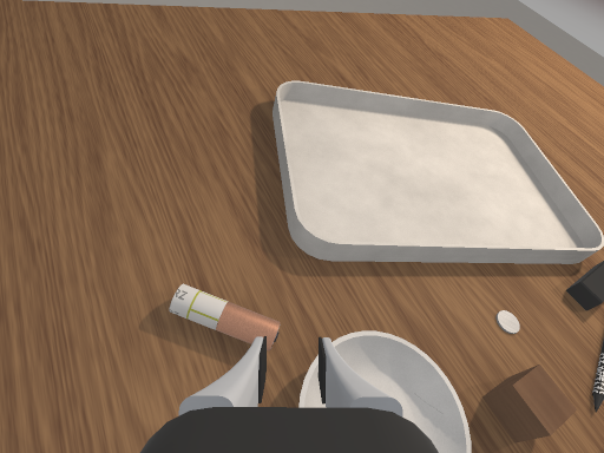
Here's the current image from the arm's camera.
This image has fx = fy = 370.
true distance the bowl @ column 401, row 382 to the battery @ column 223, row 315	11.9 cm.
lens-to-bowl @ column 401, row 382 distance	23.0 cm.
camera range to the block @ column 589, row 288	30.6 cm.
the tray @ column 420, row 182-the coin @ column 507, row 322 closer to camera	The coin.
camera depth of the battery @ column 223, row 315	21.5 cm.
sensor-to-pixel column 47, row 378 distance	19.0 cm.
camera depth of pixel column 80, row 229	24.5 cm.
